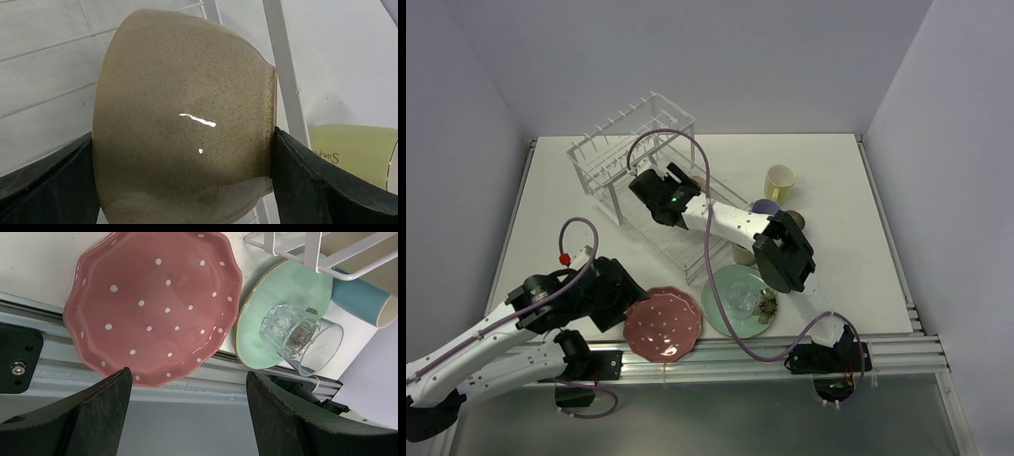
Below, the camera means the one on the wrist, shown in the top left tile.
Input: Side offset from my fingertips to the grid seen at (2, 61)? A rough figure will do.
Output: 115 millimeters to the left, approximately.
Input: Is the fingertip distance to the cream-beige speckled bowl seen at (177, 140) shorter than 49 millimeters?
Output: yes
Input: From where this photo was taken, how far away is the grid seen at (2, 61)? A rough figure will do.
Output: The depth is 205 millimeters.
